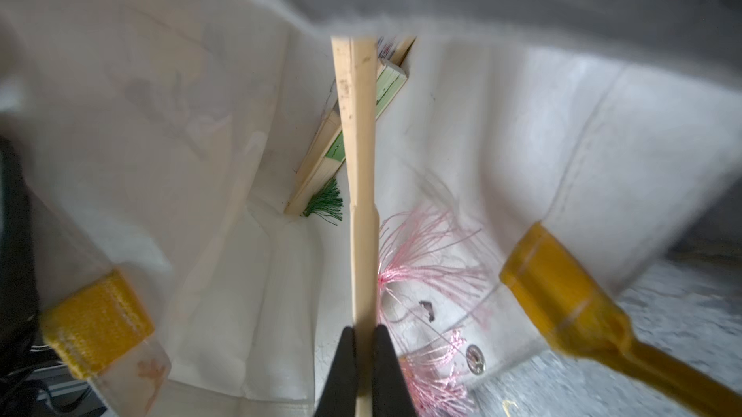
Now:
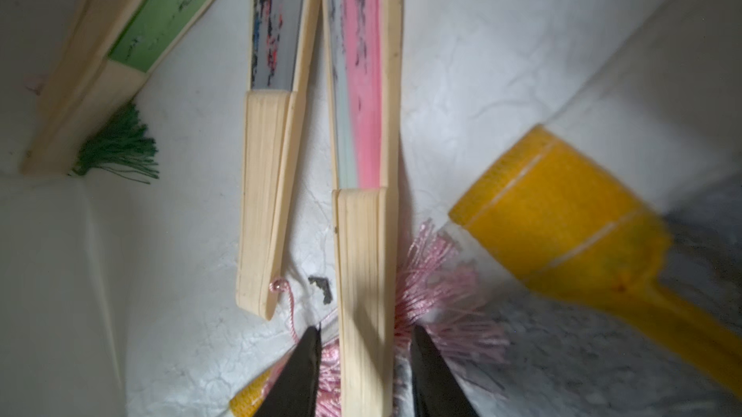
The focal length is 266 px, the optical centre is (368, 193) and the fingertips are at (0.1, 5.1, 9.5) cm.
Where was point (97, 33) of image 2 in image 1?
[322, 145]
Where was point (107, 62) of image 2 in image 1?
[324, 158]
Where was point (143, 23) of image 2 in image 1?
[342, 138]
